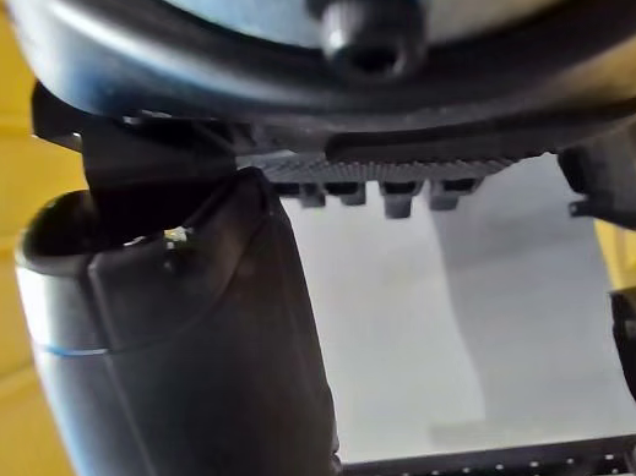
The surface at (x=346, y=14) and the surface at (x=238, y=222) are 0.036 m apart.
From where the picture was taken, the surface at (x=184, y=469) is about 0.063 m away.
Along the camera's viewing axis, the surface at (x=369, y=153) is 0.069 m out.
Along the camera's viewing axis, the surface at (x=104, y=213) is 0.064 m out.
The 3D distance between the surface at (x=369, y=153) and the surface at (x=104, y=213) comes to 0.047 m.
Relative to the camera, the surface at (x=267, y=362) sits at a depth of 0.066 m.
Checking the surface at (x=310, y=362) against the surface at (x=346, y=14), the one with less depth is the surface at (x=346, y=14).
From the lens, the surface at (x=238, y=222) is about 0.065 m away.
